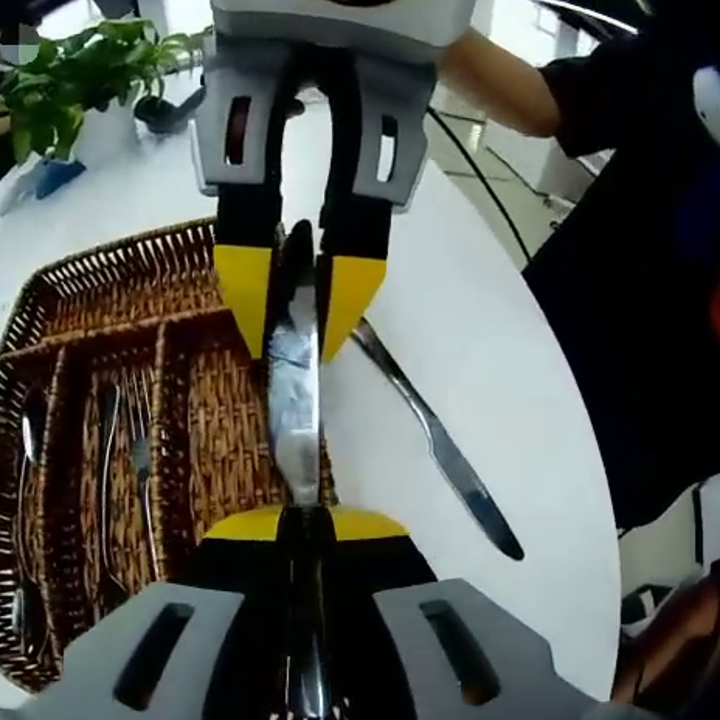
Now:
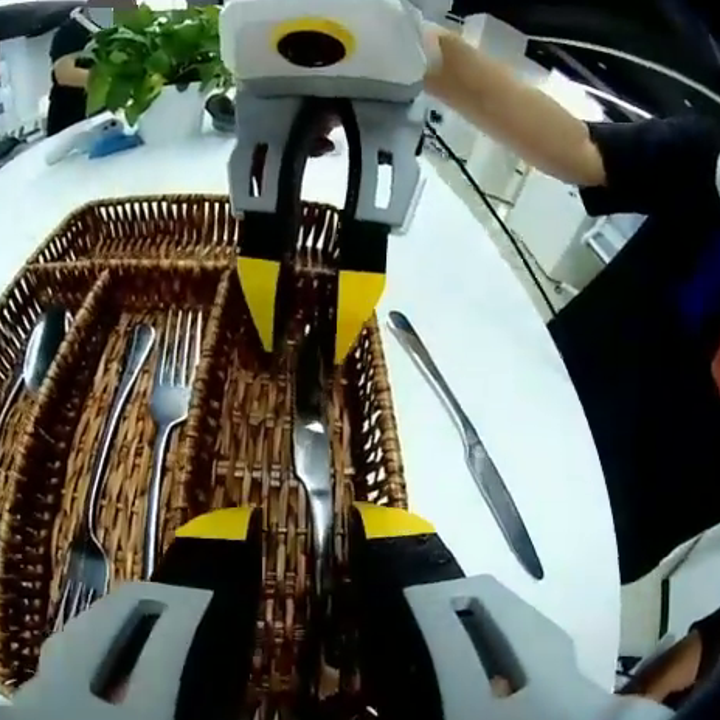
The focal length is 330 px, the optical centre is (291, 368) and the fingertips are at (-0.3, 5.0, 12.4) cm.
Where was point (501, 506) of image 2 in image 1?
[469, 492]
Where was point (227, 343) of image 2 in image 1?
[180, 391]
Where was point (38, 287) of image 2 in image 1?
[15, 370]
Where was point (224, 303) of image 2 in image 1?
[163, 361]
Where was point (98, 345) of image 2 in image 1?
[78, 411]
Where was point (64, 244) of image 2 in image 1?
[26, 318]
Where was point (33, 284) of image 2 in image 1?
[11, 369]
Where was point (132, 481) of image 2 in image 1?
[132, 528]
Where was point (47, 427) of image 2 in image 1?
[56, 495]
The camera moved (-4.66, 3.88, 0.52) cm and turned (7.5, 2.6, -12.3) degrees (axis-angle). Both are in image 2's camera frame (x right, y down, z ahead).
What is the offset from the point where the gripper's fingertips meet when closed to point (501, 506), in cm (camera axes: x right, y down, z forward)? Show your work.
In image 1: (469, 492)
Lens distortion: too large to triangulate
Depth ≈ 16.6 cm
Right of the camera ≈ 13.4 cm
Down from the camera ≈ 8.8 cm
Offset = (right, down, depth) - fingertips = (13.4, 8.8, 16.6) - (-0.3, 5.0, 12.4) = (13.7, 3.8, 4.2) cm
Would closing now pinch that exact spot? no
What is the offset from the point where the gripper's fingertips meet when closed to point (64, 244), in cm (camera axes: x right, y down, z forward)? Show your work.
In image 1: (26, 318)
Lens distortion: large, but it has little effect on this depth
Without the rotation = (26, 318) rotated by (-7.5, -2.6, 12.3) degrees = (20, 303)
Parallax in y = 303 - 244 = 59 px
Pixels from centre = 303 - 368 = -65 px
Depth = (focal length · move down - pixels from centre · move ahead) / parallax = (330 · 3.88 - (-65) · 0.52) / 59 = (1280.4 - (-33.8)) / 59 = 1314.2 / 59 = 22.3 cm
Right of the camera ≈ -19.9 cm
Down from the camera ≈ -10.8 cm
Offset = (right, down, depth) - fingertips = (-19.9, -10.8, 22.3) - (-0.3, 5.0, 12.4) = (-19.6, -15.8, 9.9) cm
Would closing now pinch that exact spot? no
